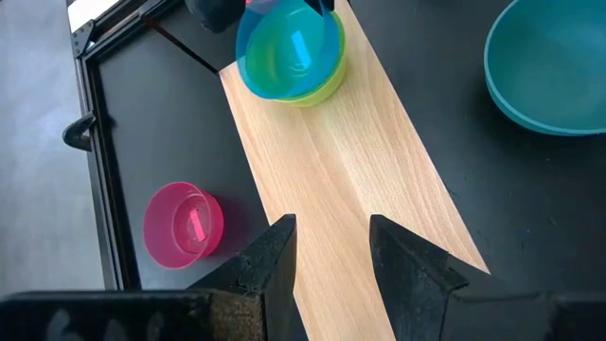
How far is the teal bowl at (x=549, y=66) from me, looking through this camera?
32cm.
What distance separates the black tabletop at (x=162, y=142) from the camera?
51cm.
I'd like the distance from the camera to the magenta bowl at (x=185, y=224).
47cm.
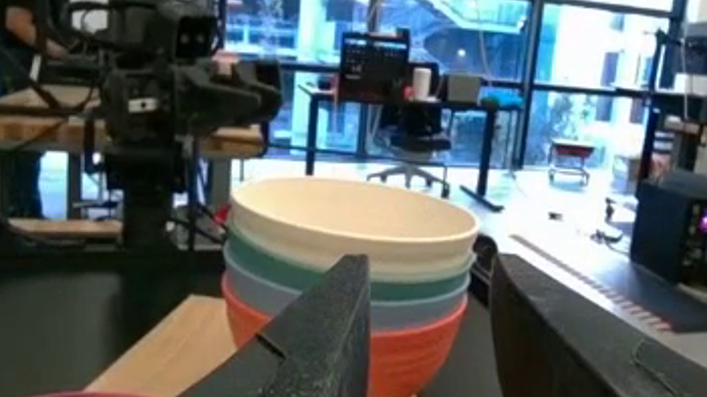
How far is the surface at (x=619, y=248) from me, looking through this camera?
381cm.
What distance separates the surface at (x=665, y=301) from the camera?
303cm.
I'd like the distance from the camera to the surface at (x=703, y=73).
400cm.
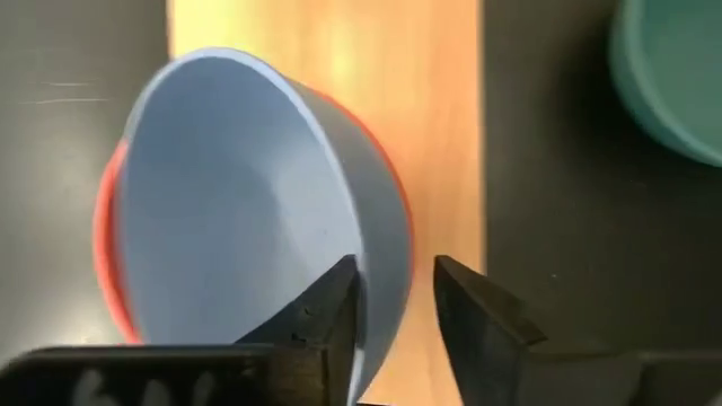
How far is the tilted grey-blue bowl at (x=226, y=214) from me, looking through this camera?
20cm.
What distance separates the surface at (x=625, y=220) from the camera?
24cm.
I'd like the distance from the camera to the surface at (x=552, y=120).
24cm.
